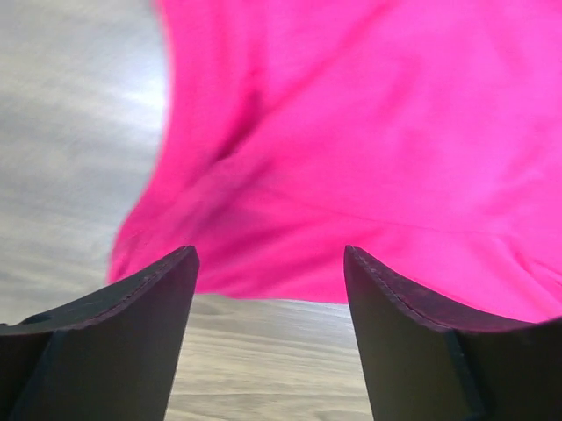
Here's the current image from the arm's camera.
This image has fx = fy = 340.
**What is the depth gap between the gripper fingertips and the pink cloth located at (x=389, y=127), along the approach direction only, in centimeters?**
I'd say 9.4 cm.

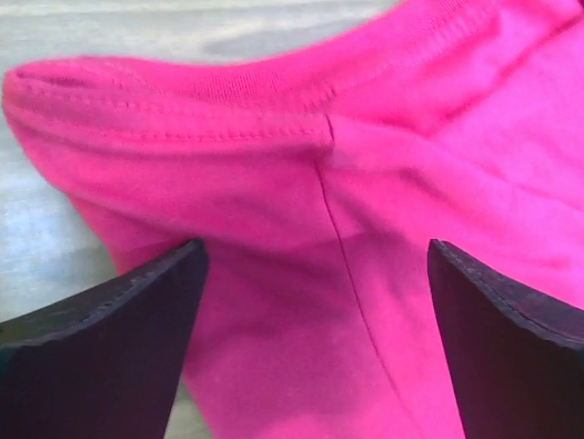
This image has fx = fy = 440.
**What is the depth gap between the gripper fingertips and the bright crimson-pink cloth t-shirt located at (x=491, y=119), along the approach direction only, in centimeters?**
I'd say 6.1 cm.

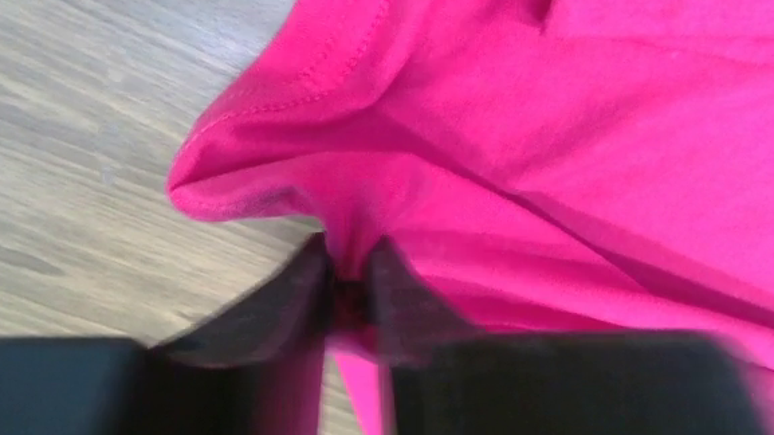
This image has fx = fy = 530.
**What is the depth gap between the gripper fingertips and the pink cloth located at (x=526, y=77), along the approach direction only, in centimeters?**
I'd say 3.8 cm.

